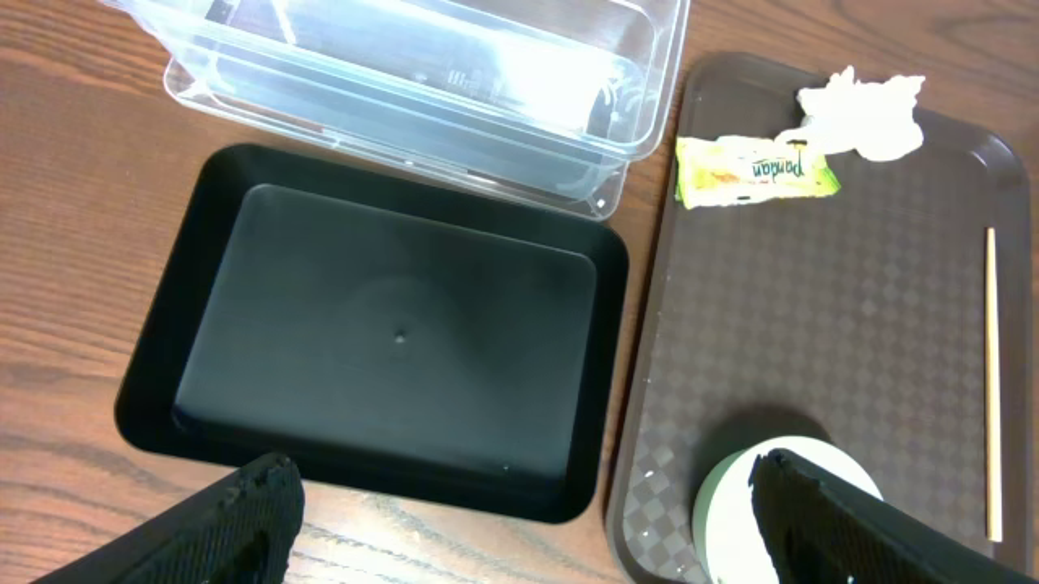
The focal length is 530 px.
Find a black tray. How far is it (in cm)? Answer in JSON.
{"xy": [383, 323], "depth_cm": 34.5}
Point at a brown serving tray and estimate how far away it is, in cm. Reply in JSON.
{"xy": [814, 330], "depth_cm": 38.7}
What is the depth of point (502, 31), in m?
0.399
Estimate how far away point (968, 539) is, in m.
0.367
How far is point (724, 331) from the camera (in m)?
0.378
